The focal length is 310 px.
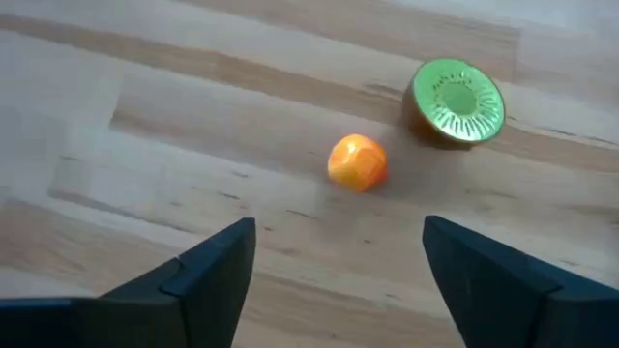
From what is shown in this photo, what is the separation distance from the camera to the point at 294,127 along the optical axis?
0.187 meters

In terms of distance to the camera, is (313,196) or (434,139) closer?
(434,139)

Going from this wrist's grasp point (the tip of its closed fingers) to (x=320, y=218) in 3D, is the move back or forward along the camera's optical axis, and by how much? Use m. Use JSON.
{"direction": "forward", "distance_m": 0.073}

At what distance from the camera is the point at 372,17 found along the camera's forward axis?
0.195 meters

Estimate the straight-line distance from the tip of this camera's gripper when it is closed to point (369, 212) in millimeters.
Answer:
77

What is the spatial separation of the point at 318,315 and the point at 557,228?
0.496ft

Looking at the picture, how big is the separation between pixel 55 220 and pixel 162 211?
0.062 metres

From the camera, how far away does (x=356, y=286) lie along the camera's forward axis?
0.588 feet

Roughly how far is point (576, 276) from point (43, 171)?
24.5 centimetres

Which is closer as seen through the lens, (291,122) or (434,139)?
(434,139)

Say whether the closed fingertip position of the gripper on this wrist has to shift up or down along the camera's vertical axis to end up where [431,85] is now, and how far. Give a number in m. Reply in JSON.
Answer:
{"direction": "up", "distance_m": 0.063}

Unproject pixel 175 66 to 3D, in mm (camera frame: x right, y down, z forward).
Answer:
(-85, -65, 189)

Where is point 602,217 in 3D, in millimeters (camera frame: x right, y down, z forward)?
(173, 27, 187)

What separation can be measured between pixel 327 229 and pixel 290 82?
0.297ft

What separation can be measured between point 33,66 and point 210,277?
0.209 metres

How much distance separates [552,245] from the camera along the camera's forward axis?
0.605 ft

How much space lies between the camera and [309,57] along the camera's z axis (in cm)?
19.1

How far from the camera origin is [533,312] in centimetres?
6.0

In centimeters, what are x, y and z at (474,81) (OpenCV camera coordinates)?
(8.2, -4.8, 16.1)

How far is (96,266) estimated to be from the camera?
0.177m

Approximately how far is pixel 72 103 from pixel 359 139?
0.564 feet

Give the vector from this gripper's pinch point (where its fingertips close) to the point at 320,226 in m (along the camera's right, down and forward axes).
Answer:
(-0.008, 0.012, 0.072)

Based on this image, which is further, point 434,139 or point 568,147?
point 568,147

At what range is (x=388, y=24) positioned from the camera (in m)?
0.194

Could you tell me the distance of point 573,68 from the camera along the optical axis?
195 millimetres
